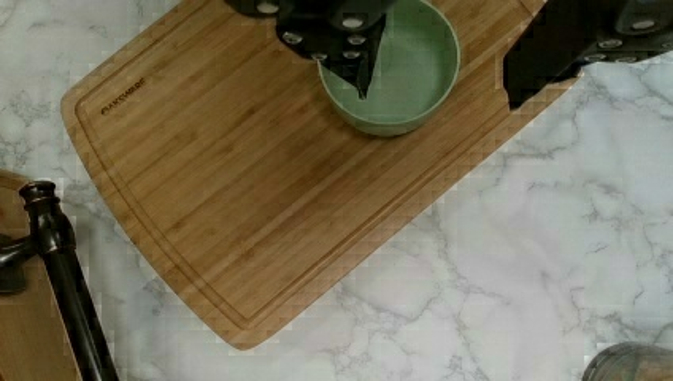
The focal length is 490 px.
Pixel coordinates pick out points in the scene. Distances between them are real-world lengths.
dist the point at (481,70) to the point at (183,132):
11 in
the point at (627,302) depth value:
17 in
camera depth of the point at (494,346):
16 in
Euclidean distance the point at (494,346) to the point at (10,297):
15 in
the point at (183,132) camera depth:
18 in
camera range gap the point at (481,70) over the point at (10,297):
3 in
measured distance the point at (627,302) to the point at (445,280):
6 in
